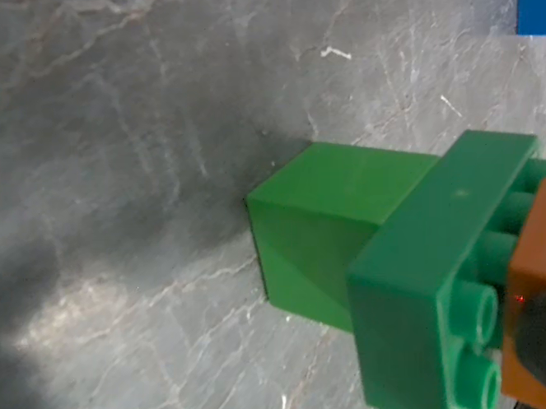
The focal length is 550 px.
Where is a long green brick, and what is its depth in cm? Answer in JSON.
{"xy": [315, 211], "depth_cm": 12.5}
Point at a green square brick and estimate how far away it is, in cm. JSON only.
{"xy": [426, 276], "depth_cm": 9.6}
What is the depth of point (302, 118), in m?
0.151
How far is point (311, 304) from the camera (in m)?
0.138
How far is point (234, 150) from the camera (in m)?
0.131
